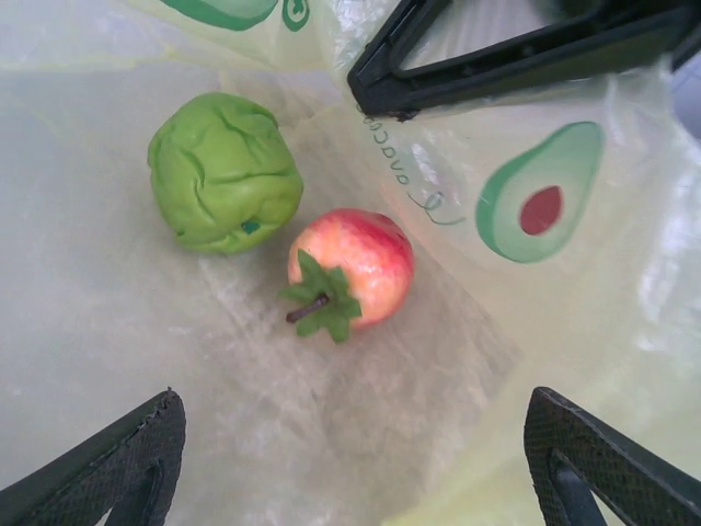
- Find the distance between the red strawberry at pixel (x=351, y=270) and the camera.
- About 18.2 centimetres.
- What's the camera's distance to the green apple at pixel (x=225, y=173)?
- About 17.6 centimetres.
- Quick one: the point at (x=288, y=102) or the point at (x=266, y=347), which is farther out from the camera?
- The point at (x=288, y=102).
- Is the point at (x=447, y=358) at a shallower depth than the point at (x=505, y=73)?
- No.
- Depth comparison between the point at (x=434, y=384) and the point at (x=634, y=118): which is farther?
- The point at (x=434, y=384).
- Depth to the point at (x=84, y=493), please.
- About 6.2 centimetres.
